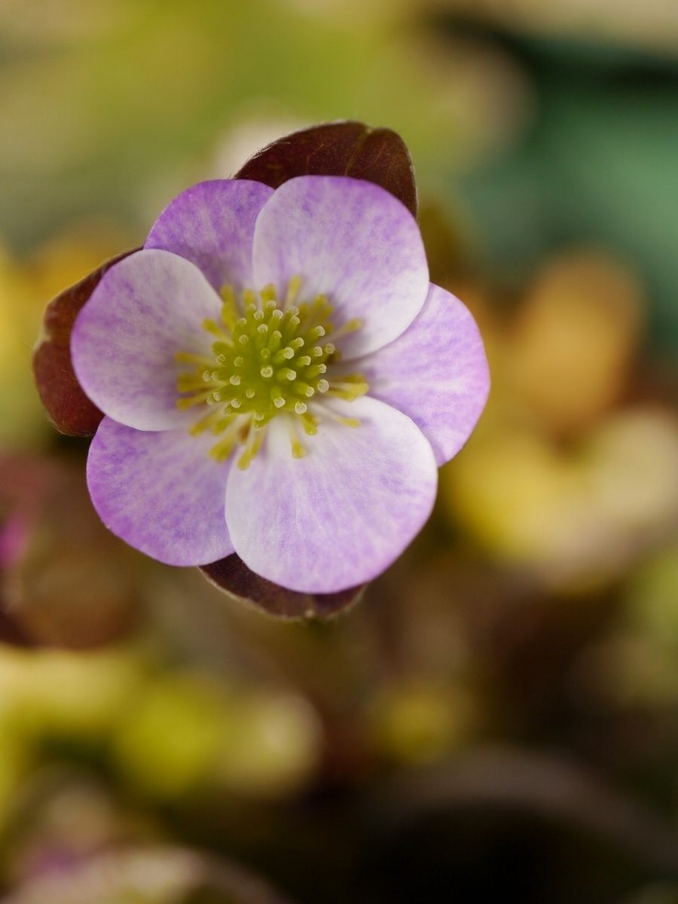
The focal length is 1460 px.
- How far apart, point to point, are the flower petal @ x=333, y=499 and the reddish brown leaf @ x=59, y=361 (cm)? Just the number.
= 1.8
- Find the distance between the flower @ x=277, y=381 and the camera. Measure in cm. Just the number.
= 8.9
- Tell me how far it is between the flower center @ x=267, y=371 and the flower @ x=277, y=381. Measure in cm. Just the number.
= 0.2
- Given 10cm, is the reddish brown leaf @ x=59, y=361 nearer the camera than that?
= yes
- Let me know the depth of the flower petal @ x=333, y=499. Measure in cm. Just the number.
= 8.6
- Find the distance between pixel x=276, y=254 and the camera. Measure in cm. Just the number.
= 8.5
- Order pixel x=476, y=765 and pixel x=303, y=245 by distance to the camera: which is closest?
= pixel x=303, y=245
